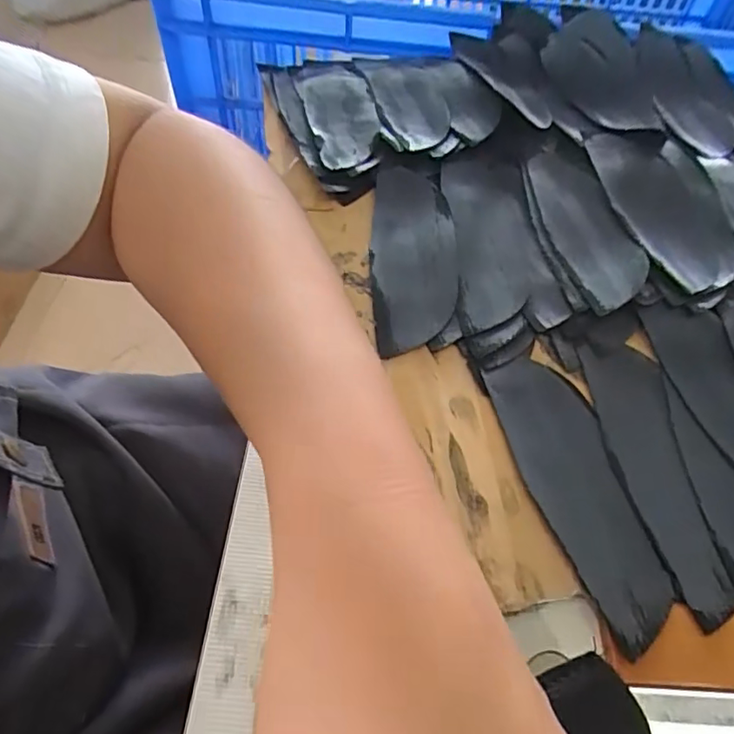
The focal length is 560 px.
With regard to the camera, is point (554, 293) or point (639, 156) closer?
point (554, 293)

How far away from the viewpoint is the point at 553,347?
283 mm

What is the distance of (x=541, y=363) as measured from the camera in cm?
27.9

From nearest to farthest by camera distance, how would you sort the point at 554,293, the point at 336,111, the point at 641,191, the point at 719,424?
the point at 719,424, the point at 554,293, the point at 641,191, the point at 336,111

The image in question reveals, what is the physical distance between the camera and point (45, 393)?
414mm

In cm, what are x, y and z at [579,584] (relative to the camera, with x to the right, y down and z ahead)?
(8.4, 8.6, 21.4)

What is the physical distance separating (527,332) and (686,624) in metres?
0.147

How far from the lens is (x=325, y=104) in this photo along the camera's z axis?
0.394 metres

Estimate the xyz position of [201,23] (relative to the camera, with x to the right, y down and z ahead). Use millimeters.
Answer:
(-132, -272, 465)

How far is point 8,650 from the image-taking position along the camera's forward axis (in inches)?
11.08

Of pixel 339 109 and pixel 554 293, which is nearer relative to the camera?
pixel 554 293

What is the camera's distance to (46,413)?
39.8 centimetres

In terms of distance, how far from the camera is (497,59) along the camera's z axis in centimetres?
46.1

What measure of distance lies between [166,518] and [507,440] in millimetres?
278

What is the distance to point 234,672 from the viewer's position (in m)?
0.194

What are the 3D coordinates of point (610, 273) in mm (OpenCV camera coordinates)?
(131, -49, 305)

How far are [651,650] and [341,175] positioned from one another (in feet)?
0.957

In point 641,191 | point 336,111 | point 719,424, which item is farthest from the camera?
point 336,111

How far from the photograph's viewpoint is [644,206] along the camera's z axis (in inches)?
13.50

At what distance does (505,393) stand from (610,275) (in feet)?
0.312

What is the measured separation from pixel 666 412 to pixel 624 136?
0.207m

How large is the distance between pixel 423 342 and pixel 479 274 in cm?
5.5

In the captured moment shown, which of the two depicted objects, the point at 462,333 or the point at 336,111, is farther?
the point at 336,111
